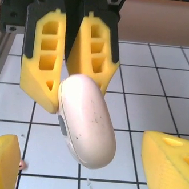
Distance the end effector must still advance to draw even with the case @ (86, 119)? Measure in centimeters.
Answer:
1.8
